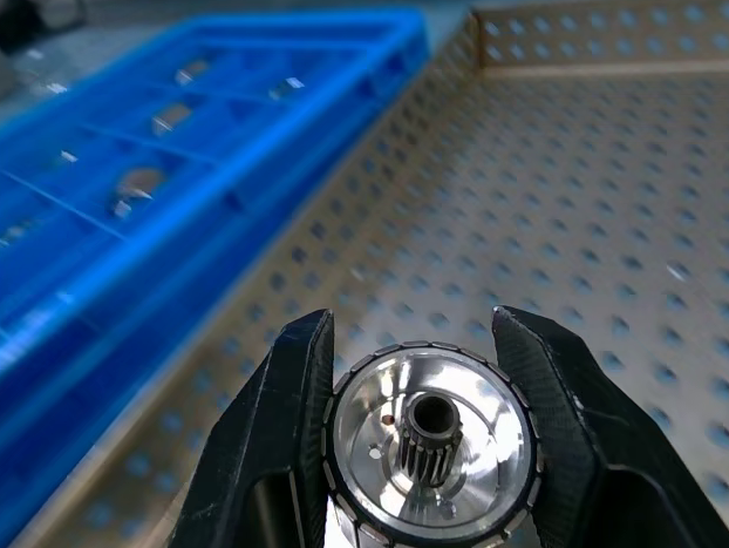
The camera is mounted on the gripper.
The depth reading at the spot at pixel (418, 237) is 0.22 m.
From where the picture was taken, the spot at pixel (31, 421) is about 0.14 m away.
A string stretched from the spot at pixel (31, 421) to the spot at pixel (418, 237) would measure 0.16 m.
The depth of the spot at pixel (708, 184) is 0.19 m.
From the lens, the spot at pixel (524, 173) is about 0.23 m away.
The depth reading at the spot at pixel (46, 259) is 0.23 m.
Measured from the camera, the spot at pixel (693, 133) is 0.21 m away.
